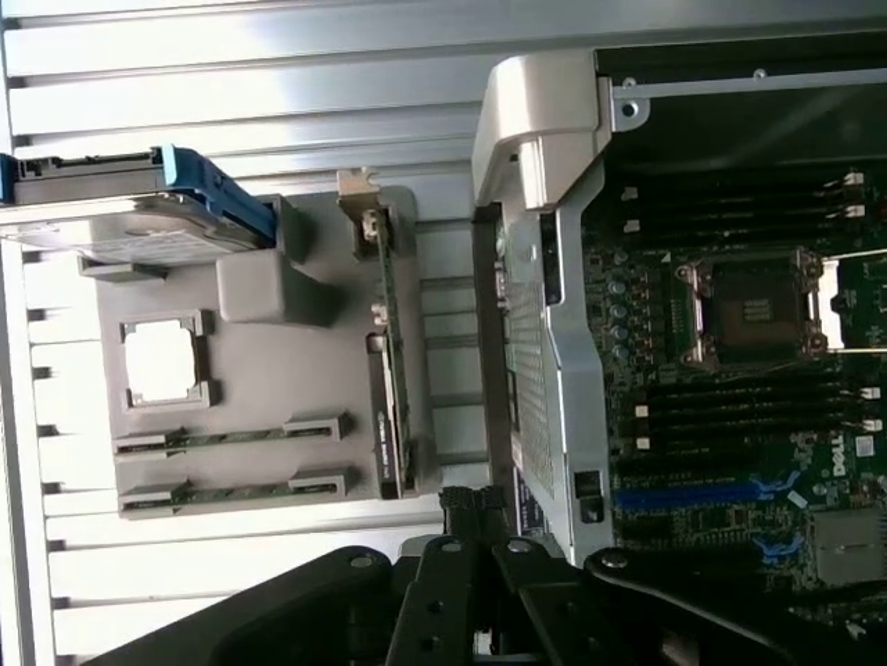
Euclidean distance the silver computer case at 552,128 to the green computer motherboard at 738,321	22.4 cm
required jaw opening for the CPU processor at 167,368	5.1 cm
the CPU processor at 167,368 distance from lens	35.0 cm
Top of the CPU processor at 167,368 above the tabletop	2.1 cm
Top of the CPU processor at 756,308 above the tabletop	1.8 cm
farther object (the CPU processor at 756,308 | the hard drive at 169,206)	the CPU processor
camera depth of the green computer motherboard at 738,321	35.4 cm
